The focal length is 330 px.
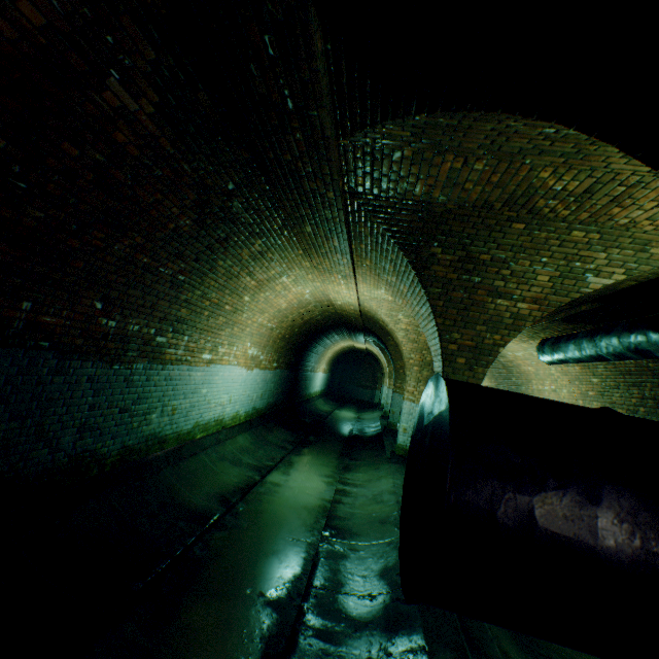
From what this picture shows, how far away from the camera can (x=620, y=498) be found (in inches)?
28.1

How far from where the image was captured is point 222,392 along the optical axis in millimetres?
8016

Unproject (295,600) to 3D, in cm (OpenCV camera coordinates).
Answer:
(-41, 326, 396)

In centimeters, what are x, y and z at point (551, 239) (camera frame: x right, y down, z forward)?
(256, -104, 381)

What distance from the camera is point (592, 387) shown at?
884 centimetres

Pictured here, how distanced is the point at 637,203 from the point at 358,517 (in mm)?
6111

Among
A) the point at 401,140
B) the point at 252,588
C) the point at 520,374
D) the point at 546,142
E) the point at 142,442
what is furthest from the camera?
the point at 520,374

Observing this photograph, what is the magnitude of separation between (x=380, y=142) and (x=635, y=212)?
255 centimetres

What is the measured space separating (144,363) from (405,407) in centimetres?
738

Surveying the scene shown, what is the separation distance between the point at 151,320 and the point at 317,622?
4.37 metres

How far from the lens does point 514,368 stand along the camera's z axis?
42.4 ft

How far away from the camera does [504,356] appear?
1292 cm

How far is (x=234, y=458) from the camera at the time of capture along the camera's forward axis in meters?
7.81

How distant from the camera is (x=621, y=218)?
3.29 m

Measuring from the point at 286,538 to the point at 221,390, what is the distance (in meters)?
3.76

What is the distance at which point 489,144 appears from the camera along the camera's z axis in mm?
2631

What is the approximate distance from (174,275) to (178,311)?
2.54 feet

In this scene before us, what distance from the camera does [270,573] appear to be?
14.3ft

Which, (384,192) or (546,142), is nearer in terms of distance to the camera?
(546,142)

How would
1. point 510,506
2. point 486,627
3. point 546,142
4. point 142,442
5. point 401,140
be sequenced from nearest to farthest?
point 510,506 → point 546,142 → point 401,140 → point 486,627 → point 142,442

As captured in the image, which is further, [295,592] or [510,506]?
[295,592]

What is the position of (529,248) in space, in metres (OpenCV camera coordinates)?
(2.43, -0.98, 3.99)

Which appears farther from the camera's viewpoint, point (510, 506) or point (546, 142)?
point (546, 142)
